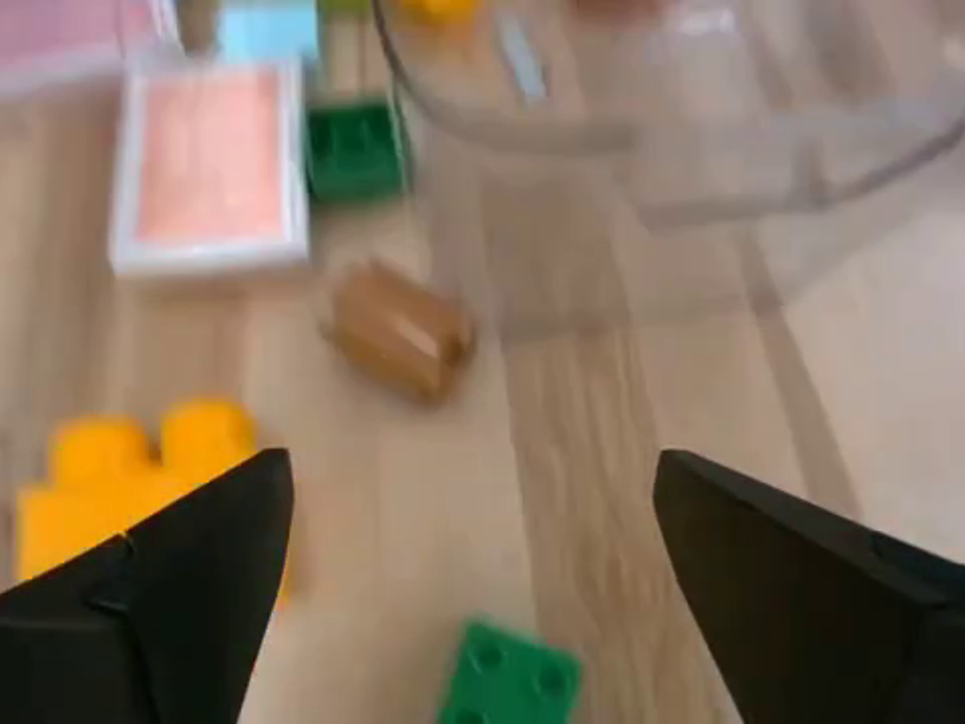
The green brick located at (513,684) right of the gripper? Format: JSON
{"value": true}
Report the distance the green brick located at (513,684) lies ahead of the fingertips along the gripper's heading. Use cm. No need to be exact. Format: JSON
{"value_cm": 3}
